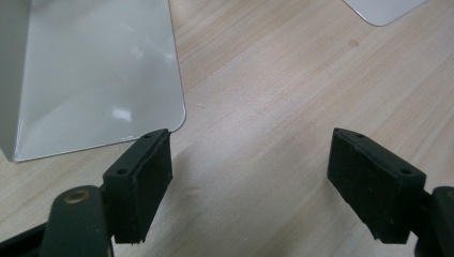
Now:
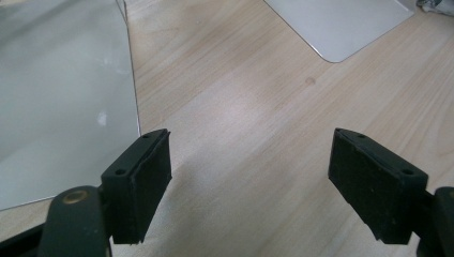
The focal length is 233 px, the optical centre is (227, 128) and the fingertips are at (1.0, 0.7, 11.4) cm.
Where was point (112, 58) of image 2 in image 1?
[152, 18]
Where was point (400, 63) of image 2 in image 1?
[451, 27]
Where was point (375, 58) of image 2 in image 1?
[422, 22]
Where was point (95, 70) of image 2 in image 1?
[135, 31]
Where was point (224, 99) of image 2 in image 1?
[265, 59]
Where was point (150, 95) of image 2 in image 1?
[191, 53]
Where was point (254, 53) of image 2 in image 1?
[295, 15]
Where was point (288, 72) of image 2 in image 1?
[331, 34]
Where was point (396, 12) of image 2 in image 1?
out of view
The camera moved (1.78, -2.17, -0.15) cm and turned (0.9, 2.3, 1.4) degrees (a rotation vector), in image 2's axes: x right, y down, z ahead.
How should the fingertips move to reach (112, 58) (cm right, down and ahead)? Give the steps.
In image 1: (152, 18)
Lens distortion: small
With the camera's turn undone = (152, 18) rotated by (-0.9, -2.3, -1.4) degrees = (139, 23)
Parallax in y = 23 - 58 = -35 px
Pixels from centre = 23 - 128 = -105 px
Depth = (focal length · move down - pixels from centre · move ahead) / parallax = (233 · (-2.17) - (-105) · (-0.15)) / (-35) = (-505.61 - 15.75) / (-35) = -521.36 / (-35) = 14.9 cm
Right of the camera = (x - centre x) · depth / focal length = (112 - 227) · 14.9 / 233 = -7.4 cm
Down from the camera = (y - centre y) · depth / focal length = (58 - 128) · 14.9 / 233 = -4.5 cm
Offset = (right, down, depth) - fingertips = (-7.4, -4.5, 14.9) - (1.0, 0.7, 11.4) = (-8.4, -5.2, 3.5) cm
Between the fingers? no
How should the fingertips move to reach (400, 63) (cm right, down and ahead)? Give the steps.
In image 1: (451, 27)
Lens distortion: small
With the camera's turn undone = (451, 27) rotated by (-0.9, -2.3, -1.4) degrees = (430, 30)
Parallax in y = 30 - 63 = -33 px
Pixels from centre = 30 - 128 = -98 px
Depth = (focal length · move down - pixels from centre · move ahead) / parallax = (233 · (-2.17) - (-98) · (-0.15)) / (-33) = (-505.61 - 14.7) / (-33) = -520.31 / (-33) = 15.8 cm
Right of the camera ≈ 11.9 cm
Down from the camera ≈ -4.5 cm
Offset = (right, down, depth) - fingertips = (11.9, -4.5, 15.8) - (1.0, 0.7, 11.4) = (10.9, -5.2, 4.4) cm
Between the fingers? no
